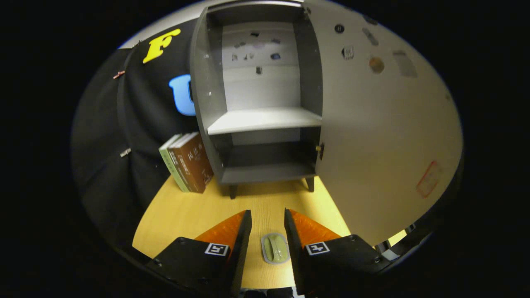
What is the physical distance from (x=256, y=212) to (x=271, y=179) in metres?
0.165

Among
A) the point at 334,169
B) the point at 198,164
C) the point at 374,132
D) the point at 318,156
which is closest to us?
the point at 374,132

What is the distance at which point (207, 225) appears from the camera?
40.9cm

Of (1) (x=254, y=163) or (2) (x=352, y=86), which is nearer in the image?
(2) (x=352, y=86)

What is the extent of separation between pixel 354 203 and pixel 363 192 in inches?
1.78

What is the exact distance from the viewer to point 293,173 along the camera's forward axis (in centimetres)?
49.9

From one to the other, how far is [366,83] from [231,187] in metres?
0.591

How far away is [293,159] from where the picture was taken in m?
0.585

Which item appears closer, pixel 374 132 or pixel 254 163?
pixel 374 132

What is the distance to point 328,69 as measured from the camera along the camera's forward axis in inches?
10.61

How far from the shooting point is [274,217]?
17.97 inches

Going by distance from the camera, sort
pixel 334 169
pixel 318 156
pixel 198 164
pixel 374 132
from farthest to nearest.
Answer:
pixel 198 164, pixel 318 156, pixel 334 169, pixel 374 132

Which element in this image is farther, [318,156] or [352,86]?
[318,156]

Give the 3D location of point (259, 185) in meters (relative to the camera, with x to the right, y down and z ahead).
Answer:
(-0.040, 0.173, 0.639)

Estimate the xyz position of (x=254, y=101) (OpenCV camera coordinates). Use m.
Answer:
(-0.062, -0.287, 0.591)

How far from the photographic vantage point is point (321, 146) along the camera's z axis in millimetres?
416

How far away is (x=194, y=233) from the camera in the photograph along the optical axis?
36.3 cm

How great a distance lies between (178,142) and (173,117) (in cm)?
38.3

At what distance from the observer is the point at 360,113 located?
0.208m

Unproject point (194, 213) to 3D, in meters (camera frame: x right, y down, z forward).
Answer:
(-0.304, 0.285, 0.458)

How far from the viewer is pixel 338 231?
35.3 cm

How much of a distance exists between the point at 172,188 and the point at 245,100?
2.189 feet

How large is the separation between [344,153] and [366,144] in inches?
3.32
